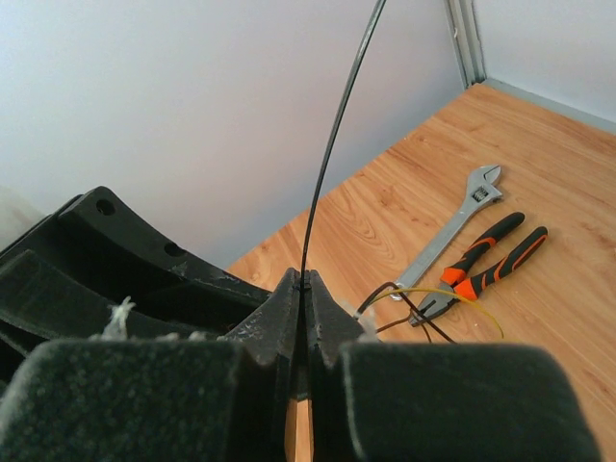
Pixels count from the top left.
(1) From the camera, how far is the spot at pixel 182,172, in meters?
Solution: Around 0.631 m.
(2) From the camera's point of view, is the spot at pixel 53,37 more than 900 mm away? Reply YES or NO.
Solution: NO
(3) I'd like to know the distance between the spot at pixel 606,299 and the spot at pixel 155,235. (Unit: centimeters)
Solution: Somewhere around 44.9 cm.
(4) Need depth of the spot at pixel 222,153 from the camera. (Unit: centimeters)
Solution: I'd estimate 63.7 cm.
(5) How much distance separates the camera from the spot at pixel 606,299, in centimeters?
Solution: It's 38.8 cm away.
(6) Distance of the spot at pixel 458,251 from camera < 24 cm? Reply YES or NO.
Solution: NO
